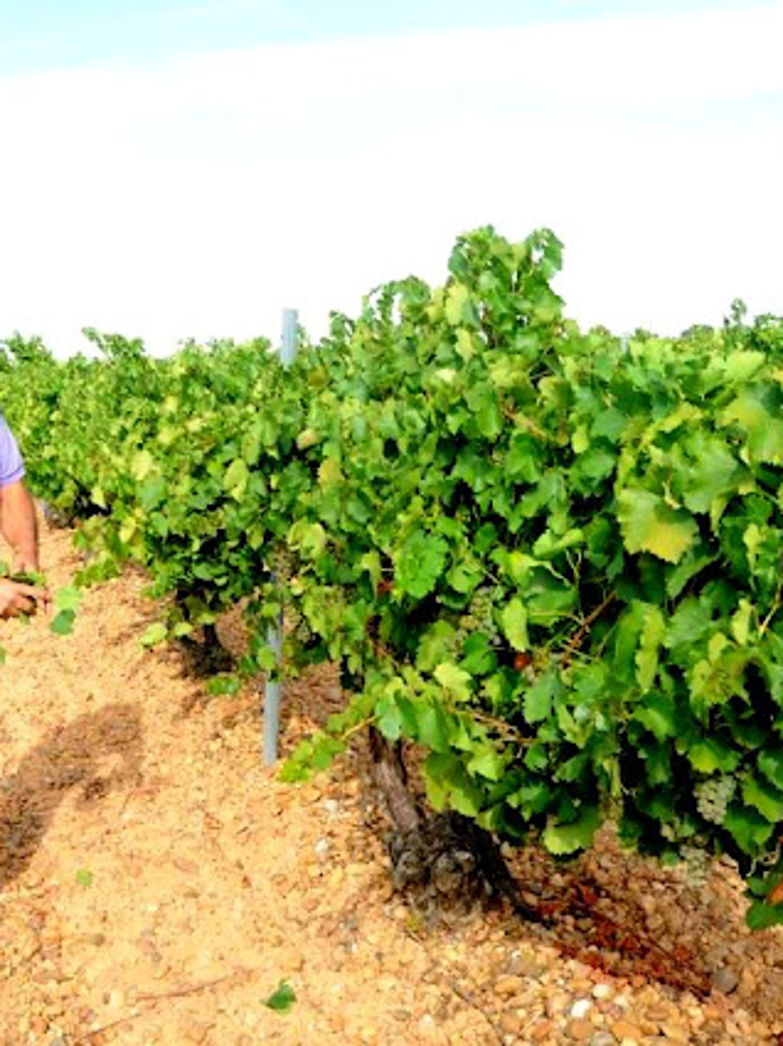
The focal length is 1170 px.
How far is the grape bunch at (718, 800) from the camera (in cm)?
293.9
